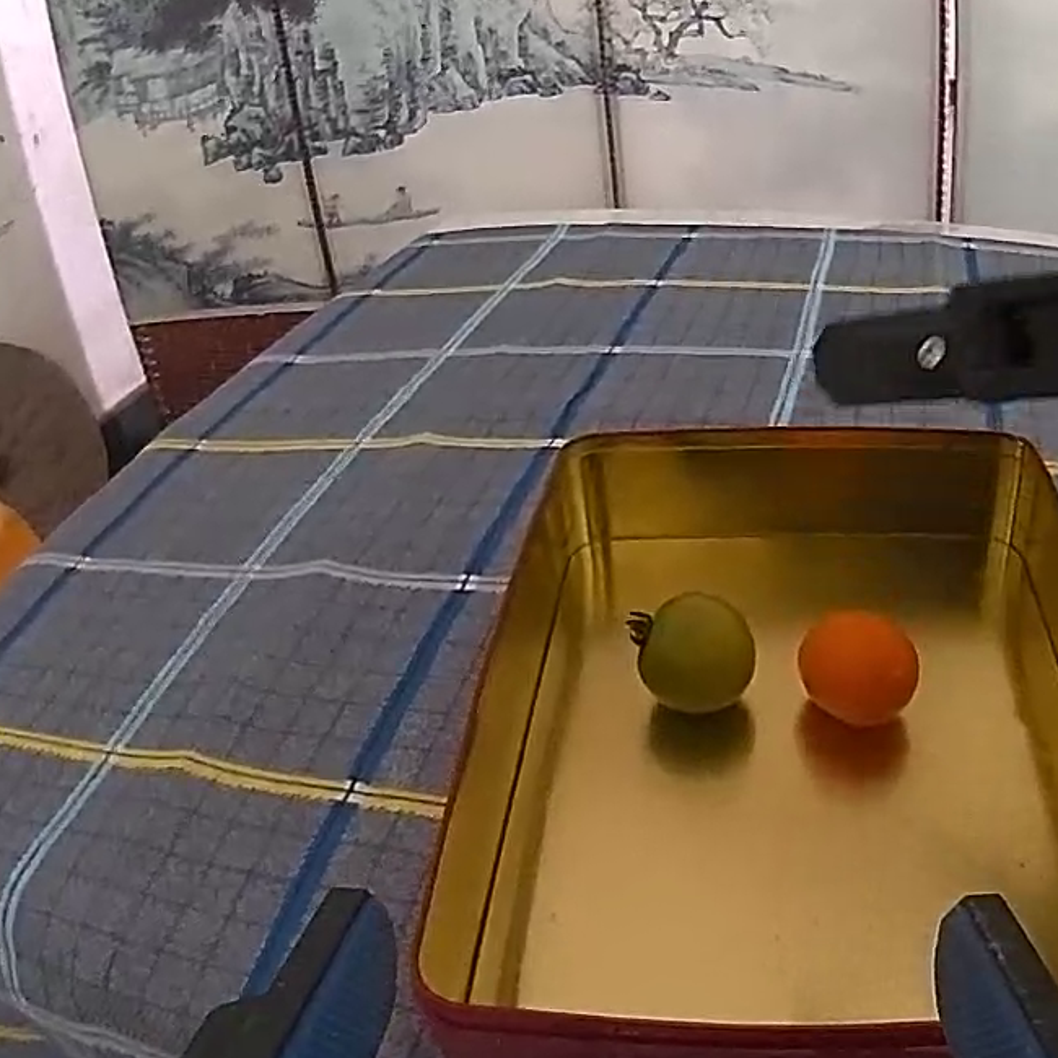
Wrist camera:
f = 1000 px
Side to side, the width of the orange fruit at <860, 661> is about 37 millimetres.
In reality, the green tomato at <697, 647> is 36 millimetres wide.
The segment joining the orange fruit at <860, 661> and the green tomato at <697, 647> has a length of 49 millimetres.
